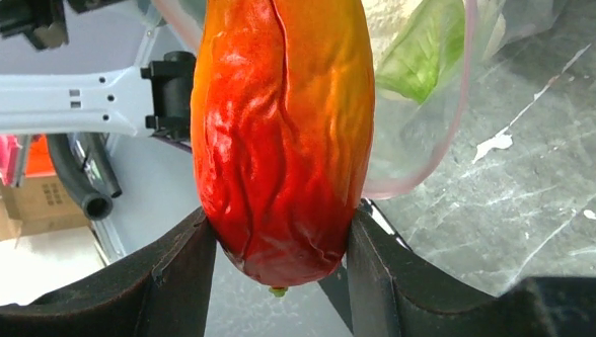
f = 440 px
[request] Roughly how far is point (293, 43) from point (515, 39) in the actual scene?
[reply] 28.2 cm
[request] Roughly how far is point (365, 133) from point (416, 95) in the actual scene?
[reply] 10.4 cm
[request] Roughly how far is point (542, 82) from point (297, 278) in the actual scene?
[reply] 27.8 cm
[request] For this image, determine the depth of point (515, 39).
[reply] 32.8 cm
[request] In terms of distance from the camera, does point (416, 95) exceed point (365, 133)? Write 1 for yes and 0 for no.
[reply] 1
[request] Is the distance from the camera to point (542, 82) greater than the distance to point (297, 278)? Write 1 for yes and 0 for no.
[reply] 1
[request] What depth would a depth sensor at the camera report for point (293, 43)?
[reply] 10.9 cm
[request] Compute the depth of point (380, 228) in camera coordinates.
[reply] 11.5 cm
